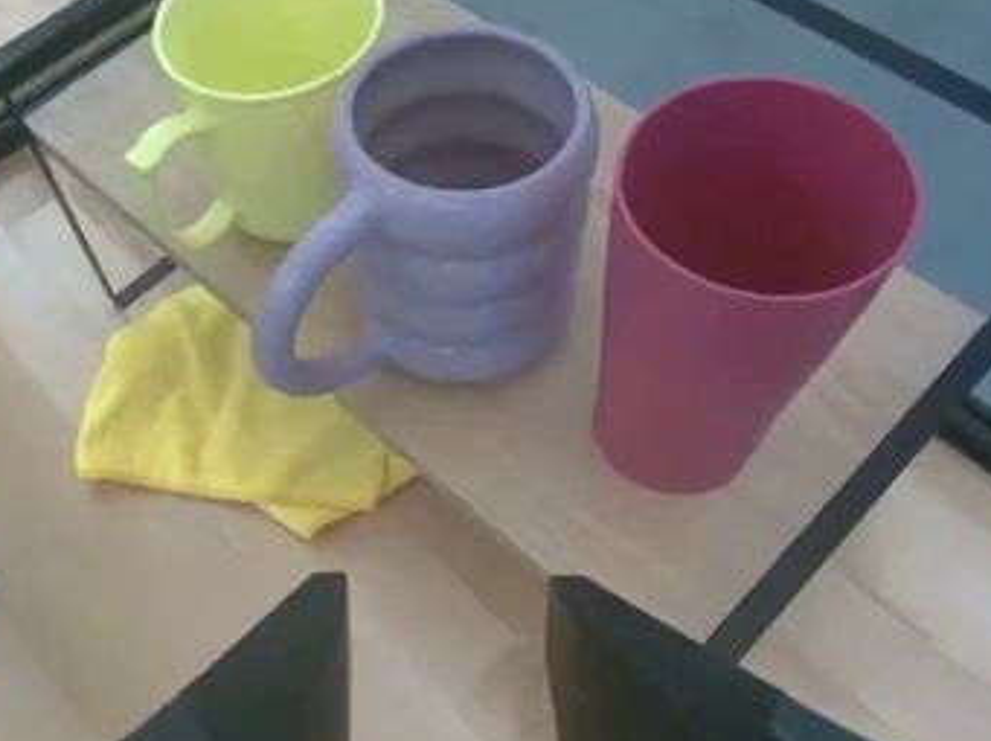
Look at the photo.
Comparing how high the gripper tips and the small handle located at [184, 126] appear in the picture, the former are lower.
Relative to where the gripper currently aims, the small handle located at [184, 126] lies 8.4 centimeters to the left and 5.1 centimeters up.
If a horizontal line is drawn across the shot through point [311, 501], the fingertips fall below it.
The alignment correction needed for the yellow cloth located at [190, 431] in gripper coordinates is 11.9 centimeters to the left and 11.2 centimeters down.
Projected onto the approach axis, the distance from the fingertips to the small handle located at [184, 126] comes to 27.2 centimeters.
